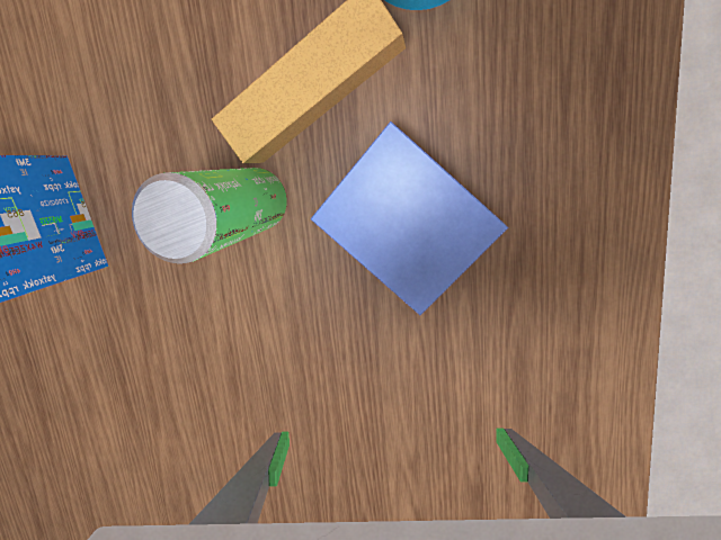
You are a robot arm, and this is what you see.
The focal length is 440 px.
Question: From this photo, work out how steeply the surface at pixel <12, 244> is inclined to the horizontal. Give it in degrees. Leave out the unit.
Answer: 90

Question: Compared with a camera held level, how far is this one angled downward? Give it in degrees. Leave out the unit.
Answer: 73

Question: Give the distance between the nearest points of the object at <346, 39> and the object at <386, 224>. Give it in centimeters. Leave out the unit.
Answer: 4.1

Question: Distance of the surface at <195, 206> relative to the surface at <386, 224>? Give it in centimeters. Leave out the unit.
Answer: 13.5

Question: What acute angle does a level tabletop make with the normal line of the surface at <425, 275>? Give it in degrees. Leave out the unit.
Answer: 90

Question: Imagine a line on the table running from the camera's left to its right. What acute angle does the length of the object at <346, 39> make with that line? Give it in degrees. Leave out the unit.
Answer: 36

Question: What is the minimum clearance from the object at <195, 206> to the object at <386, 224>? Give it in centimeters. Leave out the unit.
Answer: 3.2

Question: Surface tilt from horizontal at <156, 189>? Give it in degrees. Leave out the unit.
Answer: 1

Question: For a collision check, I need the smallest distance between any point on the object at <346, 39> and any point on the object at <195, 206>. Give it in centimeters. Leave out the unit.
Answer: 0.5

